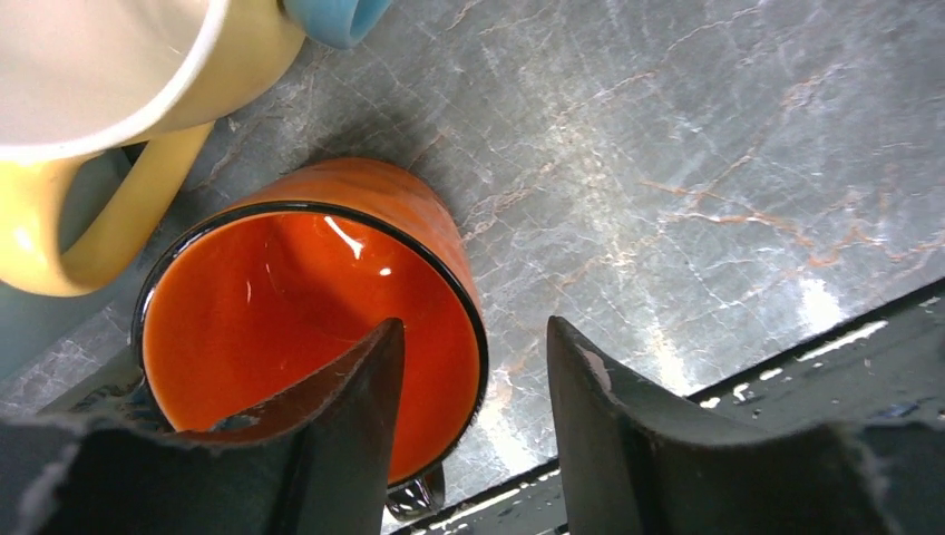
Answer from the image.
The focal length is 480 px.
### Suppose I mirror this picture across its vertical axis. Would the cup then appear on the left or right?
right

### Suppose the photo fades out column by column, beginning on the right. Is the cup gone before the middle of the picture?
no

### Would a camera move just long enough to touch the cup be too short to touch the light blue handle @ column 335, row 21?
no

### A horizontal scan of the image sees the light blue handle @ column 335, row 21 before the yellow handle @ column 40, row 270. At which edge, right or left, does the scan finish?
left

### In a coordinate system for this image where y increases upward, would the cup get a lower y value than the light blue handle @ column 335, row 21?
yes

### If I put my fingers on the right side of the light blue handle @ column 335, row 21, from the camera's view, are they between the light blue handle @ column 335, row 21 and the yellow handle @ column 40, row 270?
no

